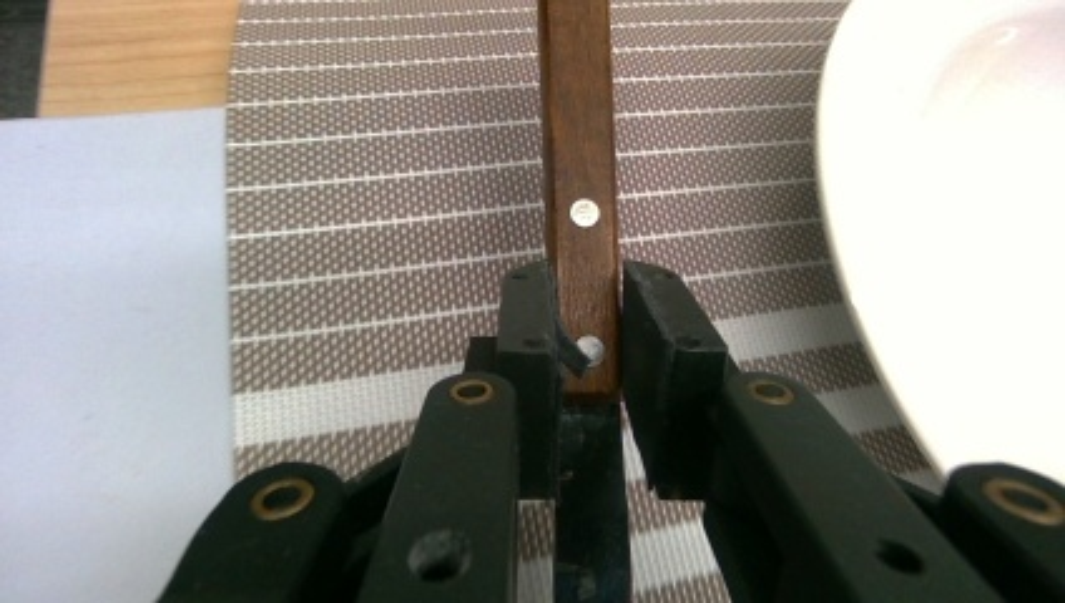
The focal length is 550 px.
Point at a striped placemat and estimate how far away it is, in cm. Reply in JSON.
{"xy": [385, 207], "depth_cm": 13.9}
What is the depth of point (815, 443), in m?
0.062
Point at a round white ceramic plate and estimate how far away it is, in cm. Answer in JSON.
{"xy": [940, 111], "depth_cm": 14.9}
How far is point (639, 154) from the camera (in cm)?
15.5
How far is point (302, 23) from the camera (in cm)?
15.7
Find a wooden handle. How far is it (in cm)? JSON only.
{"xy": [586, 297], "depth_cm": 9.7}
